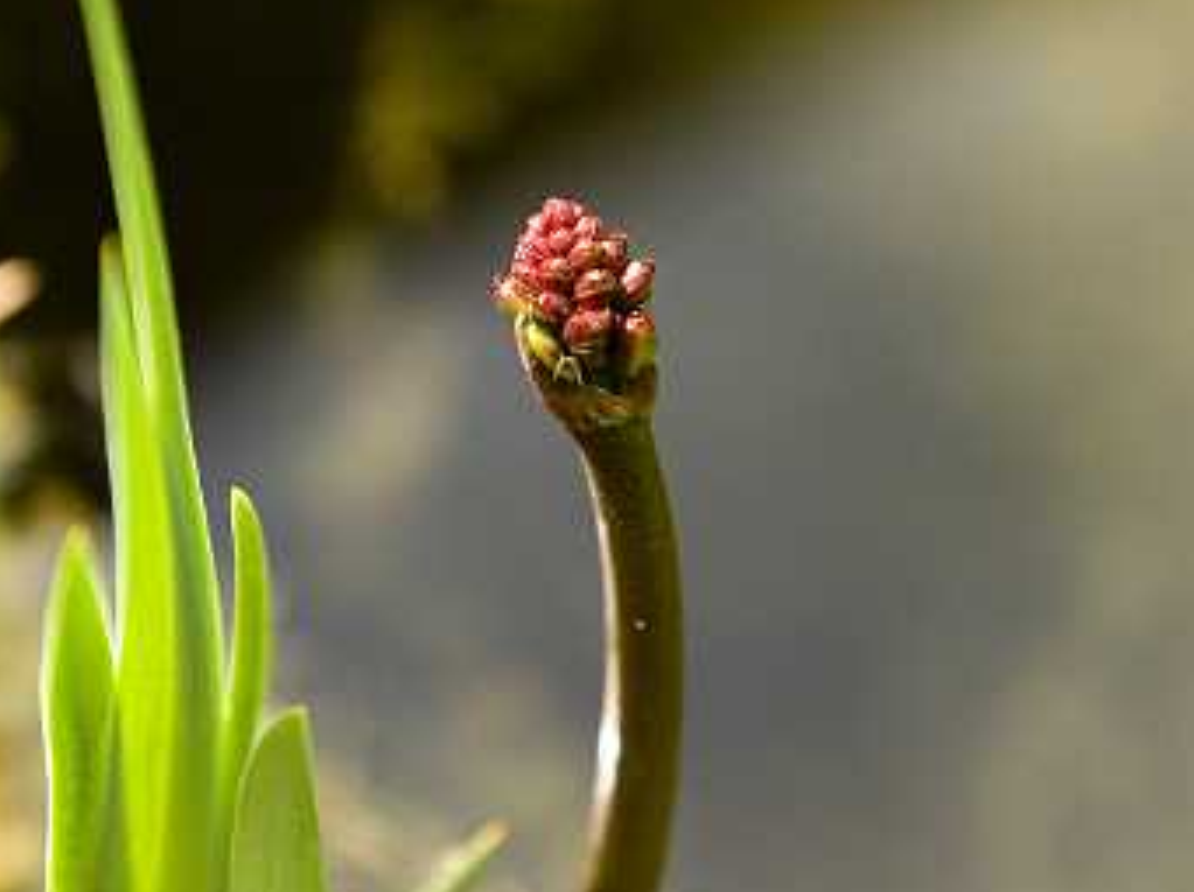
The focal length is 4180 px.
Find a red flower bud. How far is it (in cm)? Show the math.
Pixel: (579, 299)
Opposite edges: (540, 208), (621, 390)
Apparent size = √((621 - 540)² + (390 - 208)²) = 199 px
Actual size ≈ 2.2 cm
Depth = focal length × actual size / apparent size = 4180 × 2.2 / 199 = 46.2 cm
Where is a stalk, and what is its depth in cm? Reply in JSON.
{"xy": [635, 543], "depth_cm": 50.0}
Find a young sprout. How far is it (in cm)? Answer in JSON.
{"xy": [131, 753], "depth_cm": 54.2}
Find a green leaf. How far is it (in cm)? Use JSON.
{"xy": [159, 365], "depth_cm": 51.0}
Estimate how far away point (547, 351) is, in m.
0.463
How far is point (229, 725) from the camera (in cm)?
54.9
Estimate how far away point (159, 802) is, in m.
0.550
